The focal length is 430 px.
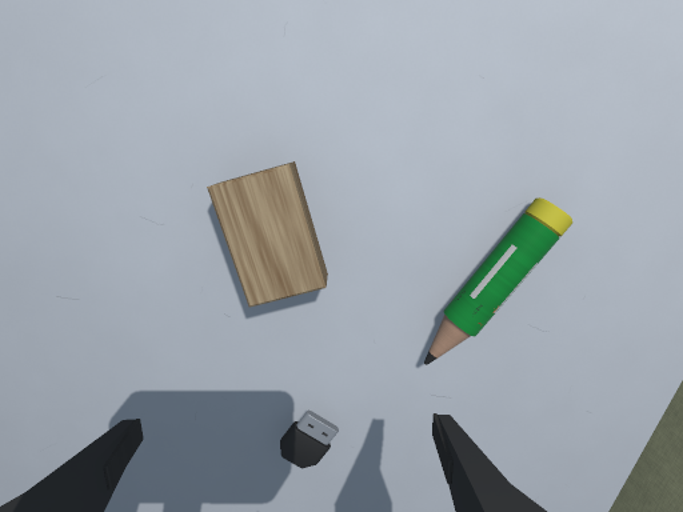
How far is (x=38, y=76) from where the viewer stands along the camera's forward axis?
171 millimetres

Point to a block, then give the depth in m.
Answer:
(270, 234), 0.166 m

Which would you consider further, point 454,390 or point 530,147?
point 454,390

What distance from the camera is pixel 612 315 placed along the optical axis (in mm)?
195

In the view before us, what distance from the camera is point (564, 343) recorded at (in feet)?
0.654

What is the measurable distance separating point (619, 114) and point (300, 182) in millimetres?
130

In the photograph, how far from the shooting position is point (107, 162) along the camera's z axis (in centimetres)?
17.9

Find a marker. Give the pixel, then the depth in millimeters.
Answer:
[499,275], 174 millimeters

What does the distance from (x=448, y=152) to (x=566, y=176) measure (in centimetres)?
5.0

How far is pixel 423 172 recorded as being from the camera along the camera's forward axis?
179 mm

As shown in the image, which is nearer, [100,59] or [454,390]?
[100,59]

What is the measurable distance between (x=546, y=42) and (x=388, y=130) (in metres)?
0.068

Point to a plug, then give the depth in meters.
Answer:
[307,440], 0.205 meters

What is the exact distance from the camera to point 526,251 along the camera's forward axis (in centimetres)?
17.0

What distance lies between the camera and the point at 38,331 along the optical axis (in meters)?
0.200

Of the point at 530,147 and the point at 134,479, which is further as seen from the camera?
the point at 134,479

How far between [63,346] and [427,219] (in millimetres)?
177

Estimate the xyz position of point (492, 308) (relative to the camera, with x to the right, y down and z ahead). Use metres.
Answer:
(0.062, 0.022, 0.177)

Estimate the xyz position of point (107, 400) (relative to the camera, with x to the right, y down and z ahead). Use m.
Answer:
(-0.113, 0.070, 0.209)

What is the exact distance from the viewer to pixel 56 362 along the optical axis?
8.03 inches
